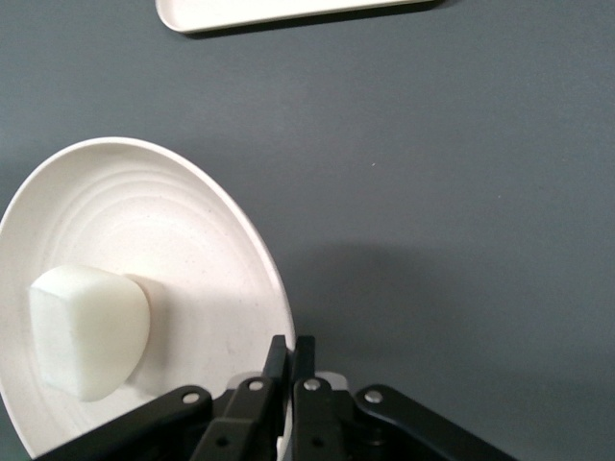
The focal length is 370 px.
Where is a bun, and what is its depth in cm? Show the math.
Position in the image: (86, 330)
Edges: (89, 266), (89, 401)
Size in pixels = 401 − 266 = 135 px
Real size ≈ 6.6 cm
Depth = focal length × real size ÷ size in pixels = 370 × 6.6 ÷ 135 = 18.1 cm
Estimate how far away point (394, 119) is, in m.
0.327
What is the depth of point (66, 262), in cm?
21.5
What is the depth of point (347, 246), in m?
0.345
